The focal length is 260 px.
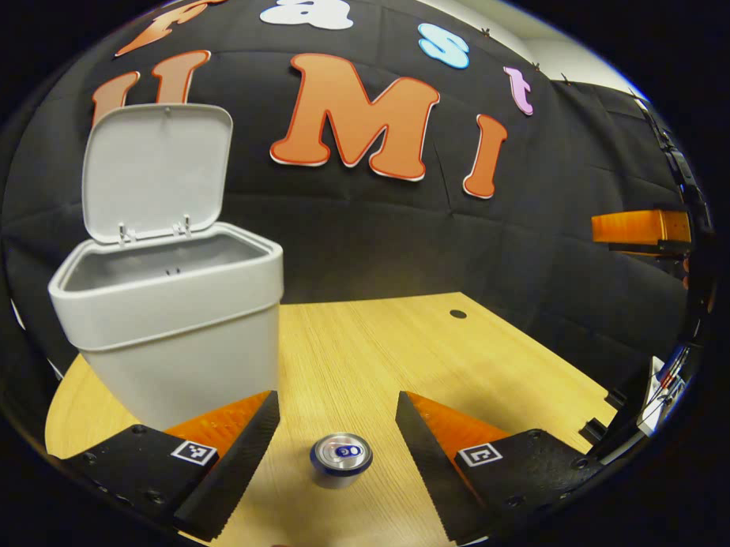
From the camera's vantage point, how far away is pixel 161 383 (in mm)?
159

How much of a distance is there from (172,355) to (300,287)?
1.606ft

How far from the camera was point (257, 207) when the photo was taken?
499mm

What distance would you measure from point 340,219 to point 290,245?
141mm

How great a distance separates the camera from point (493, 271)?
2.963 ft

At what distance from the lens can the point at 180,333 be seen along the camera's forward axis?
0.16 meters

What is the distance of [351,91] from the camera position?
1.365 feet

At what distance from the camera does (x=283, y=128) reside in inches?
16.45

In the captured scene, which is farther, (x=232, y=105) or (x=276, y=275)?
(x=232, y=105)

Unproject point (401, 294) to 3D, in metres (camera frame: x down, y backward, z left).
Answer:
(0.077, -0.801, -0.119)

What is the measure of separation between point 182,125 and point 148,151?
0.06 m

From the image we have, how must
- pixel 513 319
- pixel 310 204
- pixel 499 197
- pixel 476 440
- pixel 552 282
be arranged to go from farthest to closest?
pixel 513 319 → pixel 552 282 → pixel 499 197 → pixel 310 204 → pixel 476 440

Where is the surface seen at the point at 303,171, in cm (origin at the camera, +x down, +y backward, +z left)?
(-24.9, -49.1, 12.6)

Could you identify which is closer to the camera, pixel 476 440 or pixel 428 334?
pixel 476 440

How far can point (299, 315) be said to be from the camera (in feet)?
2.09

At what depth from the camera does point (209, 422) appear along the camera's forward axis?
0.281ft

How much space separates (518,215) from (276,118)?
0.88m

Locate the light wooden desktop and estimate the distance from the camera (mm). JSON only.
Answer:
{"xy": [369, 350], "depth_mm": 537}
